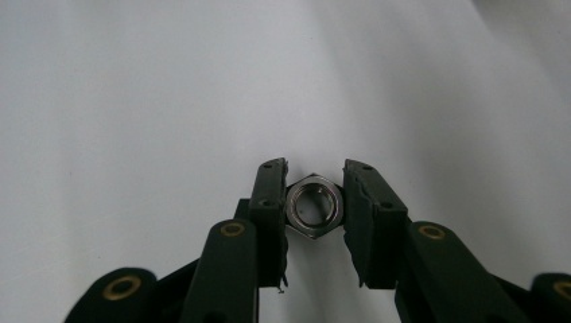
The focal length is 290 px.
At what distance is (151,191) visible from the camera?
11.7 centimetres

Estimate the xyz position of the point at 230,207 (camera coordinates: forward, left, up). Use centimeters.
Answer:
(11.4, 2.1, -1.8)

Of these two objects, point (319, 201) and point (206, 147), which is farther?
point (206, 147)

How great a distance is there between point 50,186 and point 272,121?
0.10 metres

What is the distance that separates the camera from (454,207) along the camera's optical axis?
108mm

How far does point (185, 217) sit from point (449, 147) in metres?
0.11

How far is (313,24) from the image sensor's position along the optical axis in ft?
0.42

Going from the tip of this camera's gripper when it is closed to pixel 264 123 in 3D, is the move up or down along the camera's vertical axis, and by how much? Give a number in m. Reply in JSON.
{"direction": "up", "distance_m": 0.024}

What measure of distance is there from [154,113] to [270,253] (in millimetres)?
85

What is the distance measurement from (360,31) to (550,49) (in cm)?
7.7

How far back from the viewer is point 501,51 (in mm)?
121

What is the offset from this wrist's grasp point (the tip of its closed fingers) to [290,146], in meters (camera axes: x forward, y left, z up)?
(0.005, 0.007, 0.015)

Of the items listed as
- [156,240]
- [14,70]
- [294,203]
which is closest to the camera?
[294,203]

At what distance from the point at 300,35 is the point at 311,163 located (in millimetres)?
58

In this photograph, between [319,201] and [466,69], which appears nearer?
[319,201]

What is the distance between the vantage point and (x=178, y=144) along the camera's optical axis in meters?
0.12

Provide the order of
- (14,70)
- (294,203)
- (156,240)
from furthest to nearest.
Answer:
(14,70) > (156,240) > (294,203)

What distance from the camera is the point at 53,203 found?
11.9 cm

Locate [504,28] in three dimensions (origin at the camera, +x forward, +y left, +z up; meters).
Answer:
(0.123, -0.093, 0.057)

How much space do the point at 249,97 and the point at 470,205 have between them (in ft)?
0.31

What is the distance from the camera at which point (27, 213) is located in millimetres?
119

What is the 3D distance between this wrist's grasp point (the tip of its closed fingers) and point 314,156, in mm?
11

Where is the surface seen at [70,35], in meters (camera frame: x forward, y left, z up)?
(0.136, 0.101, 0.060)

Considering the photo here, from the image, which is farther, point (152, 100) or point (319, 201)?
point (152, 100)

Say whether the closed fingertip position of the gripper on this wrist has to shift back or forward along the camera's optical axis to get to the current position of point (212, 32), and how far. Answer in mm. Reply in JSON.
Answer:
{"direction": "forward", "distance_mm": 19}

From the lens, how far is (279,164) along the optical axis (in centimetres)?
9.1

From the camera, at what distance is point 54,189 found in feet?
0.40
